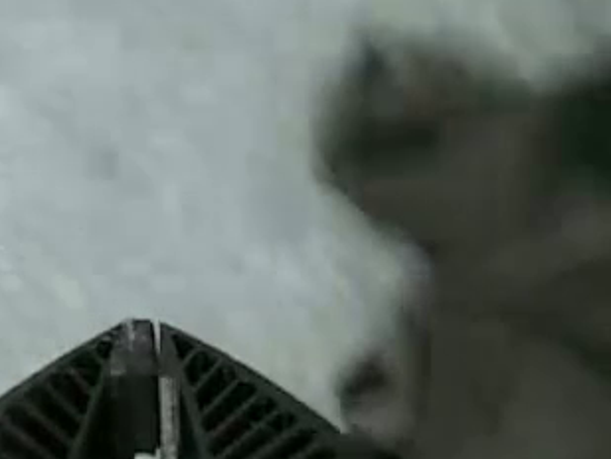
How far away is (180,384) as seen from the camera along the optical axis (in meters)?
0.12

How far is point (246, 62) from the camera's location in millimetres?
181

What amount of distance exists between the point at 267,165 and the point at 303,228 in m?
0.02

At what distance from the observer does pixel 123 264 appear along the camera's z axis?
0.19 m

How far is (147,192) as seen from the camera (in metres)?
0.19

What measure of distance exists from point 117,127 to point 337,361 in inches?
2.83

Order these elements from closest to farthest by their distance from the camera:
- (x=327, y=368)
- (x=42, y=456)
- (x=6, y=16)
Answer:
(x=42, y=456) < (x=6, y=16) < (x=327, y=368)

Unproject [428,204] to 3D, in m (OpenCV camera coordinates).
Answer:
(0.026, -0.005, 0.196)

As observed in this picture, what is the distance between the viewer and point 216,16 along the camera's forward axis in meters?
0.18

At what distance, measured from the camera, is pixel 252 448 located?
104mm

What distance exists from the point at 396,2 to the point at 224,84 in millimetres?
38

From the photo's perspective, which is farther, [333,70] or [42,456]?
[333,70]

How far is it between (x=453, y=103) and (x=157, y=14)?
0.209 ft

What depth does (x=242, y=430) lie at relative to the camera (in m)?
0.11

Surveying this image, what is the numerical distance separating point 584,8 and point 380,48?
0.137ft

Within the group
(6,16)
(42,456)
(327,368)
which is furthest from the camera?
(327,368)

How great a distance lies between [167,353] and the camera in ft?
0.41

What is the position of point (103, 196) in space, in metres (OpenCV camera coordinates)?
(-0.042, -0.007, 0.185)

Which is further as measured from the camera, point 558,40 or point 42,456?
point 558,40

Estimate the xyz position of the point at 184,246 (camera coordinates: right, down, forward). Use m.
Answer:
(-0.026, 0.004, 0.191)

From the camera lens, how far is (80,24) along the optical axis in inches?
6.82

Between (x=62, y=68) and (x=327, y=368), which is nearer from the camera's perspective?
(x=62, y=68)

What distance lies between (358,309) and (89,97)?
75 millimetres
